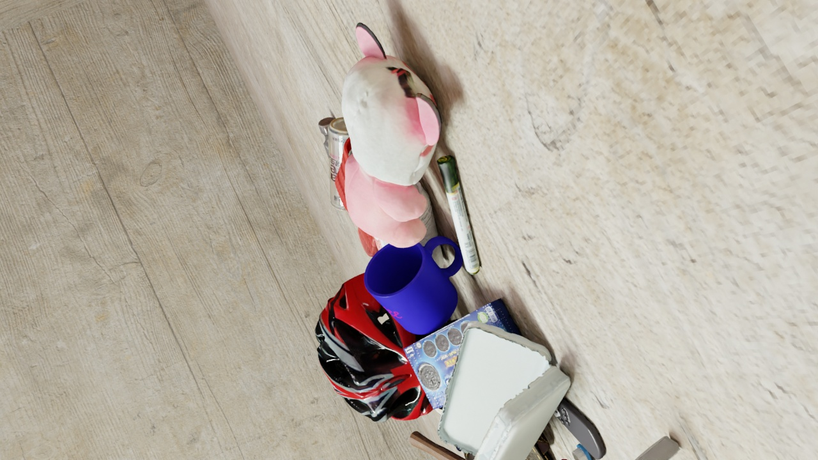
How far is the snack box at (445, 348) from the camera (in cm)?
65.5
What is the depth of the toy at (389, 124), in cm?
57.1
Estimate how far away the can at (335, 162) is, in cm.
88.1
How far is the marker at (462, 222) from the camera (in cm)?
60.1
